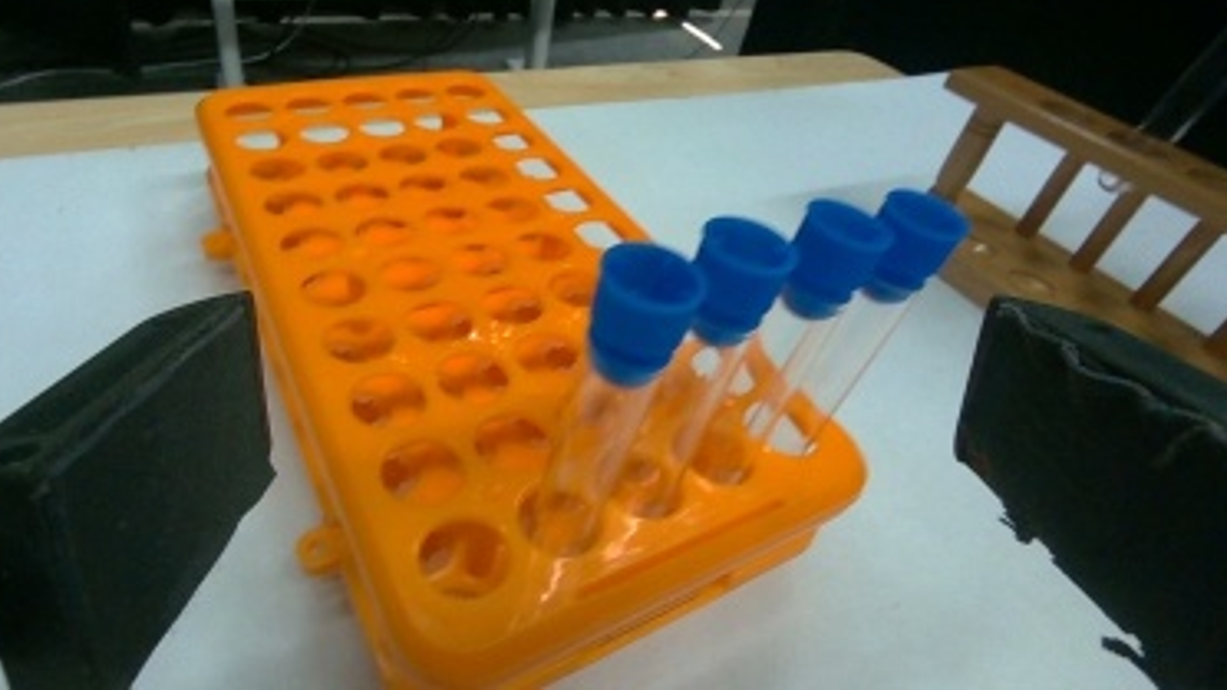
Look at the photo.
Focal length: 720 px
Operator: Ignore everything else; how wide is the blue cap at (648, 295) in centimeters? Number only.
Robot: 1.4
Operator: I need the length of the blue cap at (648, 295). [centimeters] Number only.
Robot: 2.2
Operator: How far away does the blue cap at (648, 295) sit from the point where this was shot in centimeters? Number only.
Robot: 11.2
